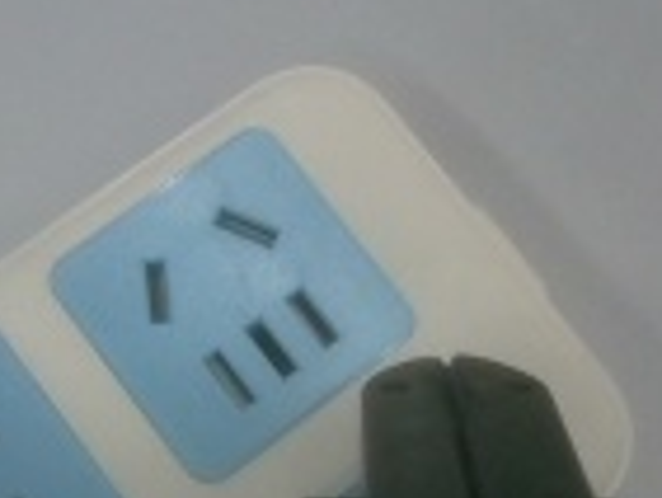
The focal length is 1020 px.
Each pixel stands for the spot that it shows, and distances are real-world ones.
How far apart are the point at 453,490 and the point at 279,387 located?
4.7cm

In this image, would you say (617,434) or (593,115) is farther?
(593,115)

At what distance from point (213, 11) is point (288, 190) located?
0.170 ft

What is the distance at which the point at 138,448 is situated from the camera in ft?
0.401

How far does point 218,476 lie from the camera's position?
122 millimetres

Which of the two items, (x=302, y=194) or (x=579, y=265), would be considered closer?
(x=302, y=194)

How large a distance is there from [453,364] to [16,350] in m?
0.054

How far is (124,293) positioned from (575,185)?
0.254 feet

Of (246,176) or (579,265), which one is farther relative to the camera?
(579,265)

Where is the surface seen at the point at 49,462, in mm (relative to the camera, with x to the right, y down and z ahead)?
(-34, 26, 121)

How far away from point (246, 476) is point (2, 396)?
3.1cm

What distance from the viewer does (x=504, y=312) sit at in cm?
13.0

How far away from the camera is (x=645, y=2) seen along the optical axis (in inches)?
6.94

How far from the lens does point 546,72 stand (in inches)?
6.77

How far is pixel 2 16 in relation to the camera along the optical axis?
0.558ft

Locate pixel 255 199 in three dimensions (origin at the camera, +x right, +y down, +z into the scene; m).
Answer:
(-0.009, -0.006, 0.132)

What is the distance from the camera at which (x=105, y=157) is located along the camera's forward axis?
16.4cm

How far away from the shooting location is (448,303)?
0.130 m

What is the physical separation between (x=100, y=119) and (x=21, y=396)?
0.057 m

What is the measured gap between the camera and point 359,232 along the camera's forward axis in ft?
0.432

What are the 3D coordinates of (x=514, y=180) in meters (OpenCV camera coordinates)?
(0.030, -0.011, 0.166)
